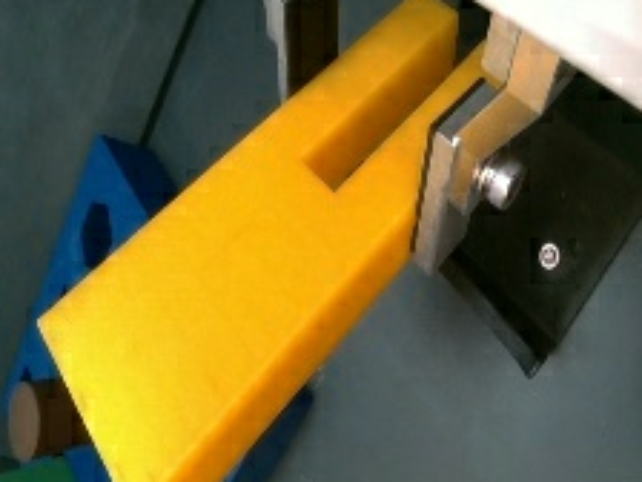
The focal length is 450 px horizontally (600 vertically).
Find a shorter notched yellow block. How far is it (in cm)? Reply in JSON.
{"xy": [181, 348], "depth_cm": 11.9}
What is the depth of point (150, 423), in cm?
11.0
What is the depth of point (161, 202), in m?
0.345
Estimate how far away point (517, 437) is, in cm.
23.8
